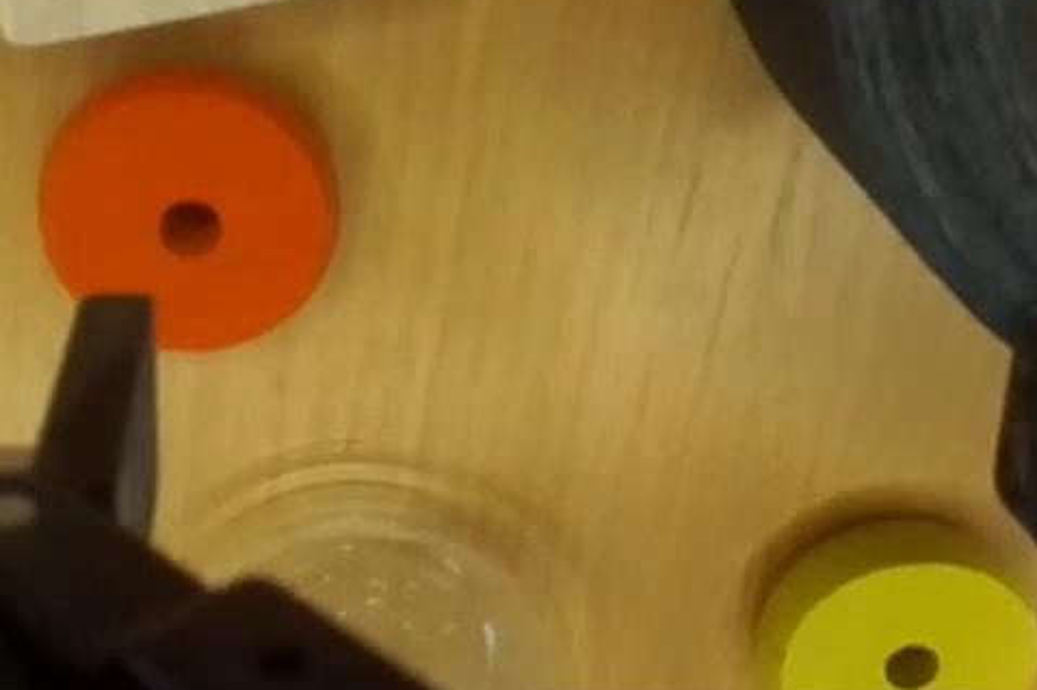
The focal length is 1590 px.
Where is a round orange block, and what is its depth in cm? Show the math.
Location: (185, 200)
Opposite edges: (62, 129), (319, 282)
Size in the image = √((319 − 62)² + (282 − 129)²) = 299 px
Actual size ≈ 3.6 cm
Depth = focal length × actual size ÷ size in the image = 1590 × 3.6 ÷ 299 = 19.1 cm
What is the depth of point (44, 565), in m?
0.109
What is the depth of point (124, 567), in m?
0.108
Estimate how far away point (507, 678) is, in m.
0.228
